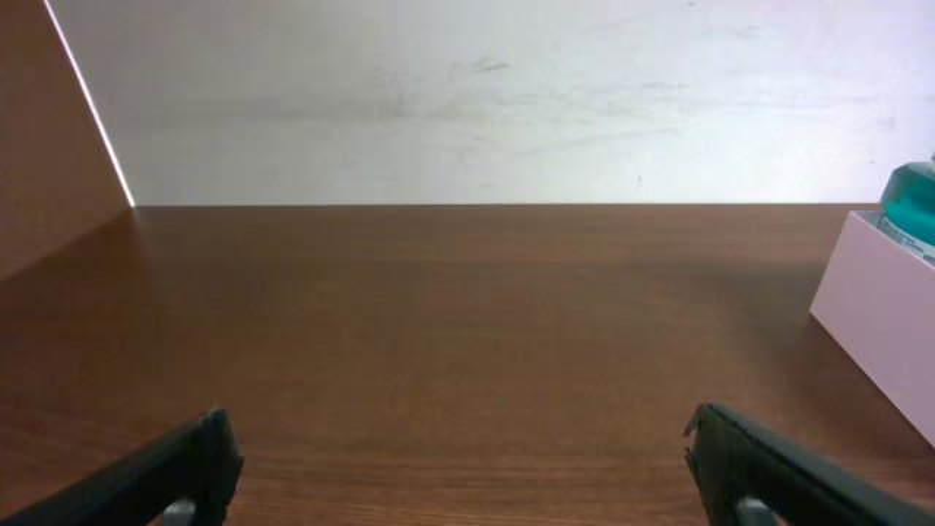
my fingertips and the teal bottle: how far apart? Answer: 367 mm.
